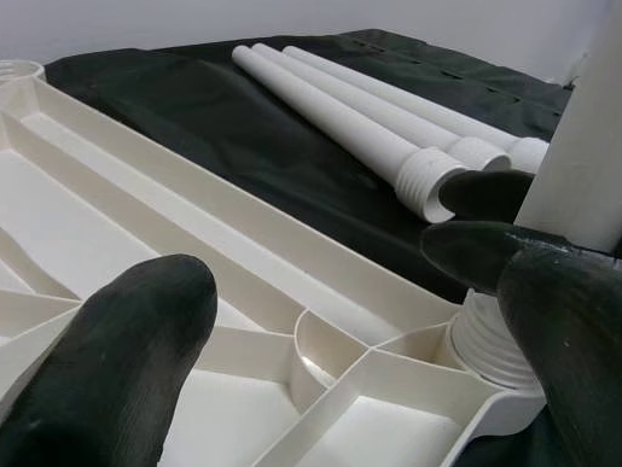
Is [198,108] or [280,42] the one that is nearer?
[198,108]

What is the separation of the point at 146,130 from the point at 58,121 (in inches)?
2.57

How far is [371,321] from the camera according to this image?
0.255m

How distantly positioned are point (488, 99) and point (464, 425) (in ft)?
1.365

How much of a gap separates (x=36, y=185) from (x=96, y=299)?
284 millimetres

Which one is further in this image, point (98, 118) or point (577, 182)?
point (98, 118)

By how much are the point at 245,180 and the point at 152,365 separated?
0.280 m

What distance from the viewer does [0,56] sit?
0.453 metres

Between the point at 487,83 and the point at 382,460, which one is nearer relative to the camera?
the point at 382,460

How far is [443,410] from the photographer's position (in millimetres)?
207

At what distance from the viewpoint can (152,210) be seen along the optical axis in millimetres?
274

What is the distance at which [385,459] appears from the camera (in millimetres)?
184

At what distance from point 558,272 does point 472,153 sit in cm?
30.1

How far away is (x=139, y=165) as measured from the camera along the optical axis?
0.327m

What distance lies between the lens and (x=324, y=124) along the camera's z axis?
16.45 inches

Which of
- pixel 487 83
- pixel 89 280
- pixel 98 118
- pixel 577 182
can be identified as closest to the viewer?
pixel 577 182

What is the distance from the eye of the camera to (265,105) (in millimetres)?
443

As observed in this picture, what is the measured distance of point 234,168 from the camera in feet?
1.164

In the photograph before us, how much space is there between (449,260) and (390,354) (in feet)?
0.155

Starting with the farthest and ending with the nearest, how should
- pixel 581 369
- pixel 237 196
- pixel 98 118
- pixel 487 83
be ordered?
pixel 487 83 → pixel 98 118 → pixel 237 196 → pixel 581 369

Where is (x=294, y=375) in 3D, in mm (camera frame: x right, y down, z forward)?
(-7, 62, 207)

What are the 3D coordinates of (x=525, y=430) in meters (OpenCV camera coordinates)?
(0.097, 0.089, 0.213)

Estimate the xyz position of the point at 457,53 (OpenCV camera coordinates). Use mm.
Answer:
(202, -248, 666)
